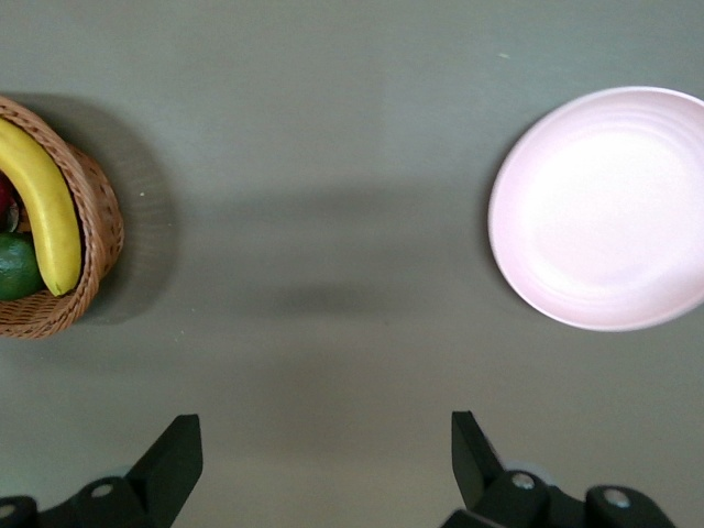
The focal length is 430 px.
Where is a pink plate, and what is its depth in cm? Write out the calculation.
Pixel: (605, 210)
Edges: (595, 92), (595, 330)
Size in the image = 330 − 92 = 238 px
Actual size ≈ 19.9 cm
Distance = focal length × actual size / size in the image = 430 × 19.9 / 238 = 36.0 cm
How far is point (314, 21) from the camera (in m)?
0.373
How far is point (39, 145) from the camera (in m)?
0.404
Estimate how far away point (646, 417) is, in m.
0.406
